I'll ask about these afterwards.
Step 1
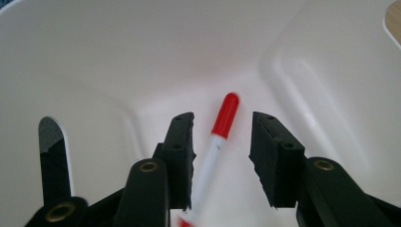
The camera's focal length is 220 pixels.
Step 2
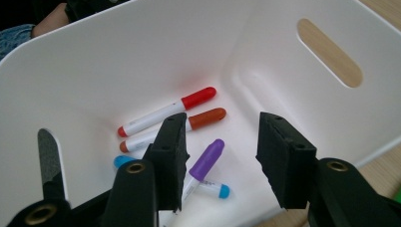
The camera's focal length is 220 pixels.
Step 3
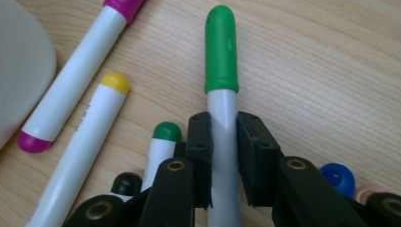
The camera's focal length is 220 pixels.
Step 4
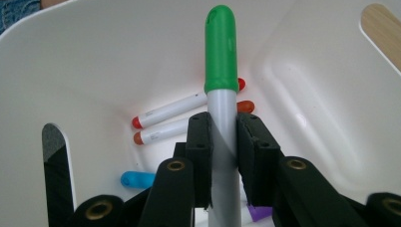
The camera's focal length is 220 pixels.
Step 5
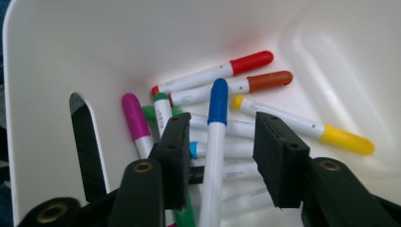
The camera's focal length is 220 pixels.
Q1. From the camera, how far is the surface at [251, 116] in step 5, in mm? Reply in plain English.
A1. Close to 223 mm.

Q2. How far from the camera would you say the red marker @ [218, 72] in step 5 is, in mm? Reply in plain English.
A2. Approximately 228 mm.

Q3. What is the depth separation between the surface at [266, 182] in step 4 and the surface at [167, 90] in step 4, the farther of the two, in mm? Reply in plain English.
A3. Around 172 mm, I think.

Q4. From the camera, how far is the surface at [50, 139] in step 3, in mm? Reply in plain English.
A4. Estimated at 116 mm.

